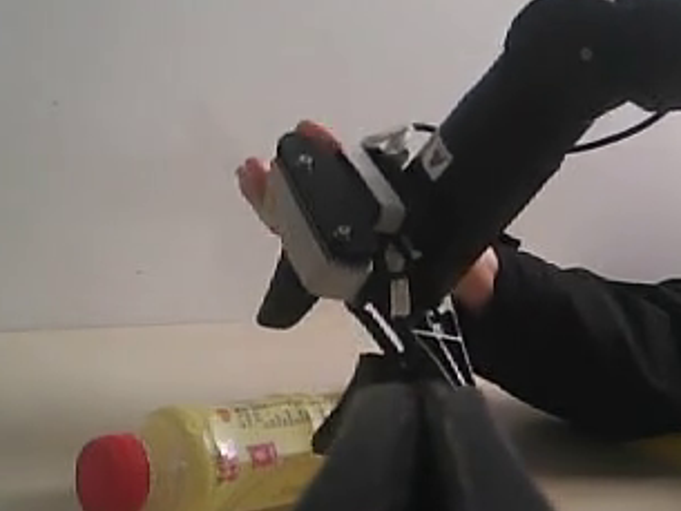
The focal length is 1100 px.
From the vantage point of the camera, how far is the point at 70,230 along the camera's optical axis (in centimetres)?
78.8

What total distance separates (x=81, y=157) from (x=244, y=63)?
13.6 centimetres

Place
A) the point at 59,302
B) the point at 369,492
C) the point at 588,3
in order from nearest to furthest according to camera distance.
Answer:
the point at 369,492 → the point at 588,3 → the point at 59,302

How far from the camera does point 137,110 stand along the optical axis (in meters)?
0.780

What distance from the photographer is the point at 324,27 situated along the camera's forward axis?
83.6 centimetres

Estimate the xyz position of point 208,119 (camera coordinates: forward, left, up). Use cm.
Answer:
(81.4, 9.7, 10.1)

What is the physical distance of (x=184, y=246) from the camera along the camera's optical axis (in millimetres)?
847

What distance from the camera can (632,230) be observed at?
115.0cm

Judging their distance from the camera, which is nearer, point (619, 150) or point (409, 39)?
point (409, 39)

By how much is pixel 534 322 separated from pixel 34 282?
34.8cm

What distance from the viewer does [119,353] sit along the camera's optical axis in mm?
796

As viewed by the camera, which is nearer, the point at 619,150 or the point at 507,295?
the point at 507,295

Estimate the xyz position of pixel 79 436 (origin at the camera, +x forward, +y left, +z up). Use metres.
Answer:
(0.667, 0.152, -0.105)

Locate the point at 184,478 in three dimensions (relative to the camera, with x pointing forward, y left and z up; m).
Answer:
(0.570, 0.078, -0.111)

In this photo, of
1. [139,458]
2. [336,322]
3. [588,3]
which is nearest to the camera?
[588,3]

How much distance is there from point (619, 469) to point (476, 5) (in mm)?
393

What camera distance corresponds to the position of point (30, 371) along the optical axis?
28.95 inches

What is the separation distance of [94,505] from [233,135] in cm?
34.4

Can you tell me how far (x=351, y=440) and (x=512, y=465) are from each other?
0.015m

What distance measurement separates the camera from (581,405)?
28.76 inches

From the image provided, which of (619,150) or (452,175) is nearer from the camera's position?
(452,175)

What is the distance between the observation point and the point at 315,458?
0.624 metres

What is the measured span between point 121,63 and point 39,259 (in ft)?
0.487
